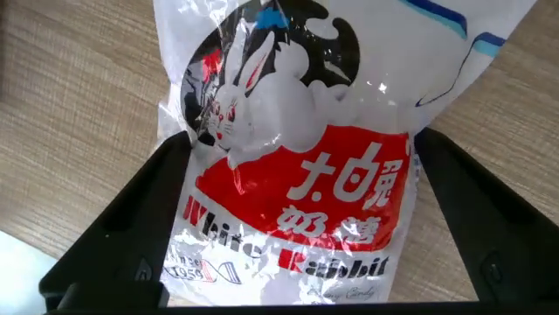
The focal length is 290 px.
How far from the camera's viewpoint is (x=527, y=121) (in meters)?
0.107

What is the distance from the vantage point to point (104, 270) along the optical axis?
0.067m

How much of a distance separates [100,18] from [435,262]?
0.611 feet

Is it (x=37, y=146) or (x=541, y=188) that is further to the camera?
(x=37, y=146)

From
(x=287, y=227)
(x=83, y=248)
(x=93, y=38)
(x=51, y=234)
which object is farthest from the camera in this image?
(x=51, y=234)

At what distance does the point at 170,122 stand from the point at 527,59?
0.140 meters

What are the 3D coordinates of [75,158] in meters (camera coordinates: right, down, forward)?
(-0.104, 0.001, 0.149)

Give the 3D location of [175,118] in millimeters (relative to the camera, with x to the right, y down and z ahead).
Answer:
(-41, -16, 118)

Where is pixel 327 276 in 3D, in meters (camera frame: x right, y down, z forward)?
(0.020, 0.044, 0.105)

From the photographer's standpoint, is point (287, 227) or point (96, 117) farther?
point (96, 117)

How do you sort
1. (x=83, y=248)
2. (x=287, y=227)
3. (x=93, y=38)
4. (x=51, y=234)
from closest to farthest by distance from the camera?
(x=83, y=248), (x=287, y=227), (x=93, y=38), (x=51, y=234)

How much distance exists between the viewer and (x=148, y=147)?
0.455ft

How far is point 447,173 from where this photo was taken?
0.328 ft

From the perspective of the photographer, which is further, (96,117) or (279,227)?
(96,117)

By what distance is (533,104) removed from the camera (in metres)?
0.105

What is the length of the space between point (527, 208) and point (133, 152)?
0.155 meters

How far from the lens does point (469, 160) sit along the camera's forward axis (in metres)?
0.094

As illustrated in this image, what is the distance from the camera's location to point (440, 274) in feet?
0.425

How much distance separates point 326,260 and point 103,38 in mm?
134

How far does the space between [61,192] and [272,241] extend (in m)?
0.130

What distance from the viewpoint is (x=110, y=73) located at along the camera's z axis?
0.433 feet

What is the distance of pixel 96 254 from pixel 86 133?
0.314 feet

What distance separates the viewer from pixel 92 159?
14.7 cm
